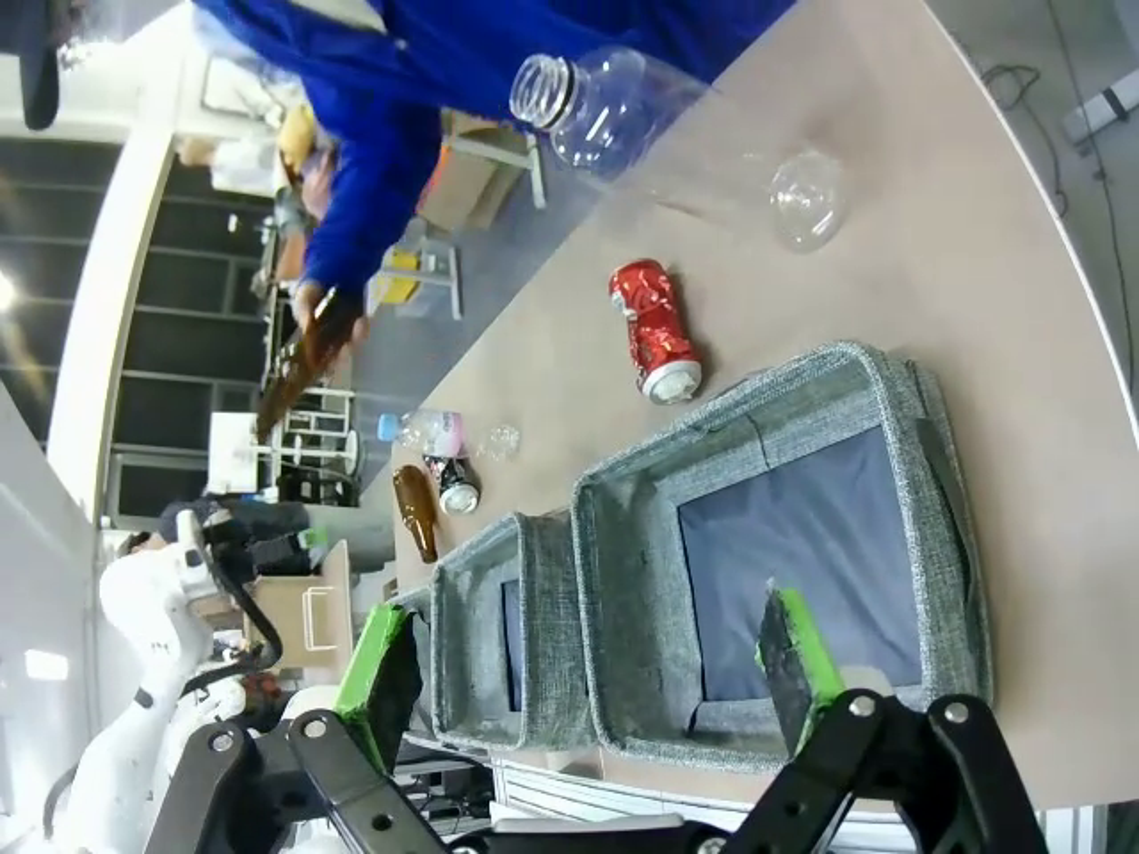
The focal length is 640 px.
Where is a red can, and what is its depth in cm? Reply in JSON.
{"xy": [657, 328], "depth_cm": 51.9}
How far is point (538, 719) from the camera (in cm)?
50.8
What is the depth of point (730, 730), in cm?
43.9
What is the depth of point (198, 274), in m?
5.28
